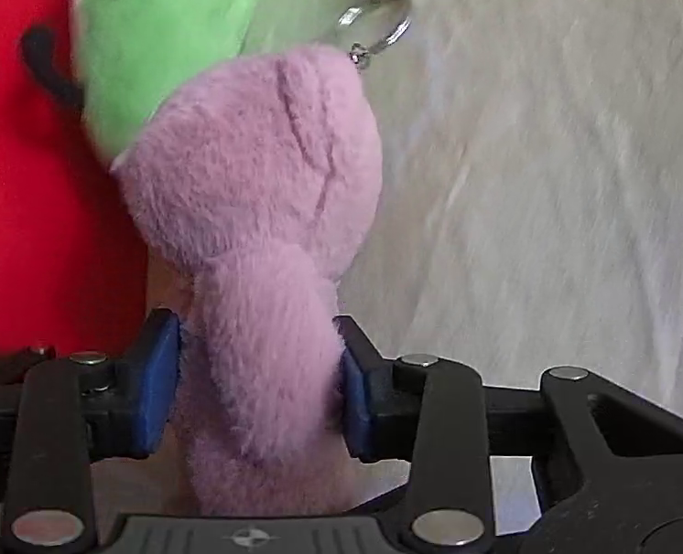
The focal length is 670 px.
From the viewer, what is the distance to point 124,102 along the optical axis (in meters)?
0.208

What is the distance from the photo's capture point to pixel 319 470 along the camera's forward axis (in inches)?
4.80

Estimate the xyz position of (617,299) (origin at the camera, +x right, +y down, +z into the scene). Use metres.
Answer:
(0.059, 0.006, 0.139)

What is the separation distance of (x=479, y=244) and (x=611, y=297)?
0.038 m

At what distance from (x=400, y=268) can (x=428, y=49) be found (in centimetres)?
6.2

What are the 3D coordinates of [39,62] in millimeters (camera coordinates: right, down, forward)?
(-101, -70, 205)

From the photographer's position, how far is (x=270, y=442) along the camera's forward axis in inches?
4.67

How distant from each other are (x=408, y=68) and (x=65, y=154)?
0.149 m

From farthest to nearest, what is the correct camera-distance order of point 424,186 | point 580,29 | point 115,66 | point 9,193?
point 9,193, point 115,66, point 424,186, point 580,29

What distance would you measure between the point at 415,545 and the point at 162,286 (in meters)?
0.226

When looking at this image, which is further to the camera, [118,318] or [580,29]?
[118,318]

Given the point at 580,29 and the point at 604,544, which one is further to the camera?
the point at 580,29

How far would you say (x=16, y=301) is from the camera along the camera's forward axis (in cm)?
23.4

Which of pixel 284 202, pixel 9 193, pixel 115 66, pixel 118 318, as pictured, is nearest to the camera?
pixel 284 202

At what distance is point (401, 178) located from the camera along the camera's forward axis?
0.187 metres

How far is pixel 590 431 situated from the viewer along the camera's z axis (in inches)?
3.12

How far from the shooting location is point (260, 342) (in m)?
0.119

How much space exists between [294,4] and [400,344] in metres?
0.132

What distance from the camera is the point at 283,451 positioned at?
0.119 m

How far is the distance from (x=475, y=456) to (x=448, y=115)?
0.121m

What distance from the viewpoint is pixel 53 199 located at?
0.252 meters

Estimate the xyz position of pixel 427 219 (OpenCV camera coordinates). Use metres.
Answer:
(0.023, -0.015, 0.179)

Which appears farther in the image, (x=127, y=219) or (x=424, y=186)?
(x=127, y=219)
